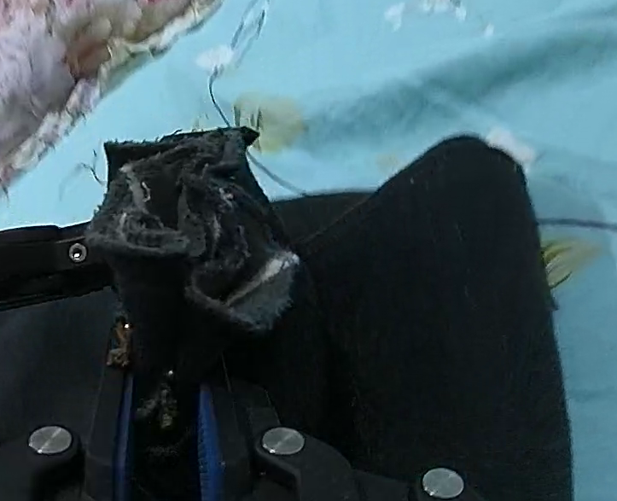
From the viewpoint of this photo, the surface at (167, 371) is 10.5 cm away.
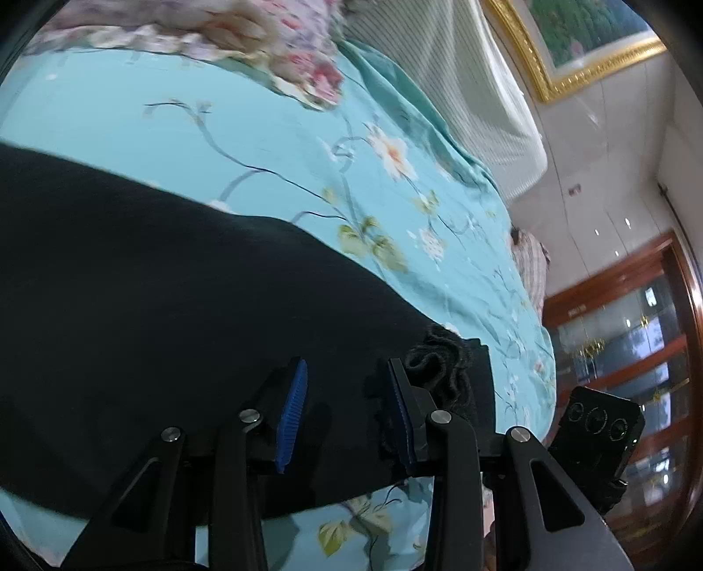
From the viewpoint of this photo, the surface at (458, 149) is 56.2 cm away.
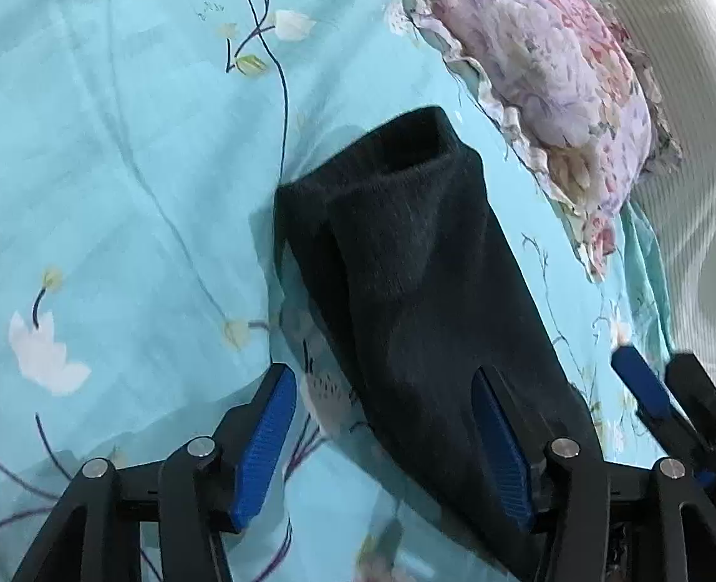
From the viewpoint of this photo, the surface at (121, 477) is 7.0 cm away.
